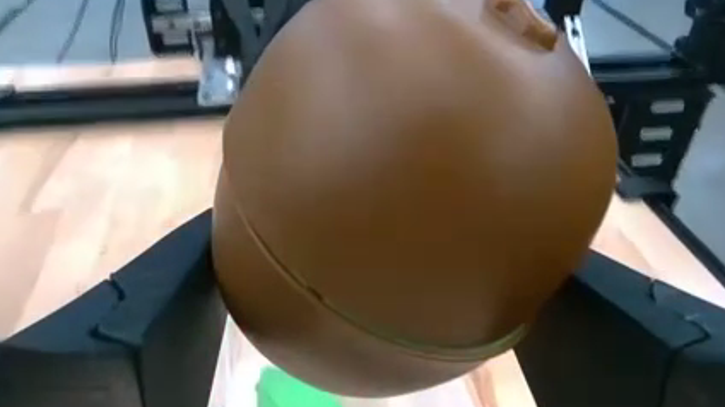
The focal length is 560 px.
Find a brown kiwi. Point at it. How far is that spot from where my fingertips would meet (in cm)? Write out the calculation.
Where the fingertips would meet: at (370, 241), depth: about 11.0 cm
Brown kiwi: at (418, 173), depth: about 6.5 cm
Forward = object depth - fingertip depth = 6.5 - 11.0 = -4.5 cm
Right of the fingertips: about 0.2 cm
Down from the fingertips: about -1.6 cm
Total distance = sqrt(forward^2 + right^2 + down^2) = sqrt((-4.5)^2 + 0.2^2 + (-1.6)^2) = 4.8 cm
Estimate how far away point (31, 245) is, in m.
0.494
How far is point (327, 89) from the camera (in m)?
0.070
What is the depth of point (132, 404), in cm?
6.0
